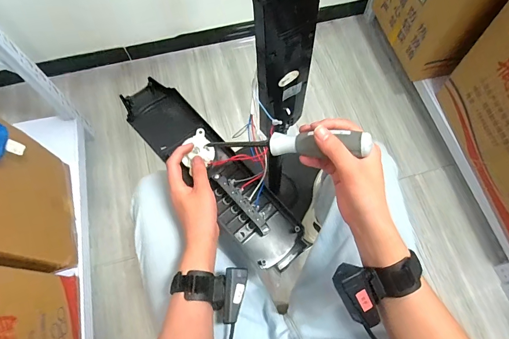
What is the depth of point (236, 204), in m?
0.495
